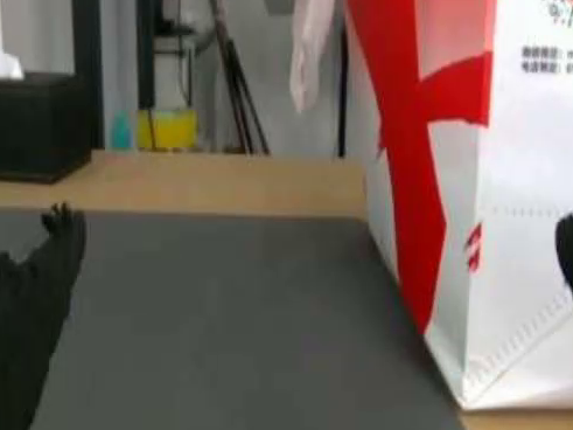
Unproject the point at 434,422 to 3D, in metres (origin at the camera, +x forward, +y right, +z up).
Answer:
(0.352, 0.092, -0.096)

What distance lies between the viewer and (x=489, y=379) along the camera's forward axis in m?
0.35

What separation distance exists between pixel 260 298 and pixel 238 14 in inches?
104.36

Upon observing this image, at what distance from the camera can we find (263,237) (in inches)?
23.08

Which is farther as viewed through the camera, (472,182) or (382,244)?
(382,244)

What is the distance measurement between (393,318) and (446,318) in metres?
0.10

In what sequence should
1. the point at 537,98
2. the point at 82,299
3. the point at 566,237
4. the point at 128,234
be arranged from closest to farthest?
the point at 566,237
the point at 537,98
the point at 82,299
the point at 128,234

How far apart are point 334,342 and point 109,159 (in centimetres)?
51.3

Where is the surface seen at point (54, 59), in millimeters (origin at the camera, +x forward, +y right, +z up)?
(1042, -427, 215)

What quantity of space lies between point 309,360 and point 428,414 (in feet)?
0.29

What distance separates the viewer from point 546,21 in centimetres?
32.0

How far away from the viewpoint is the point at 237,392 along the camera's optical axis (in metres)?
0.37

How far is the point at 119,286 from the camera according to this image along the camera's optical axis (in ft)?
1.57

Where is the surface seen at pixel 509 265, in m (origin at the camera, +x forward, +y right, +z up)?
(0.339, 0.132, -0.023)

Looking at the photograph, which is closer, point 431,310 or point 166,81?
point 431,310

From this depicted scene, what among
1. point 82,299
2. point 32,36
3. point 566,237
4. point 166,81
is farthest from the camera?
point 166,81

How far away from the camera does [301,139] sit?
10.199 feet

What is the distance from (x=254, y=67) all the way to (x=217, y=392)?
2.75 m

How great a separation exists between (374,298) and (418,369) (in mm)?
92

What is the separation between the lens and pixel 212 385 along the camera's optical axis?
0.37 metres

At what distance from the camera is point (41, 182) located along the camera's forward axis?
27.78 inches

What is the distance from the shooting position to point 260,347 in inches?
16.31

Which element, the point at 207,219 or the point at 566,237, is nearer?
the point at 566,237
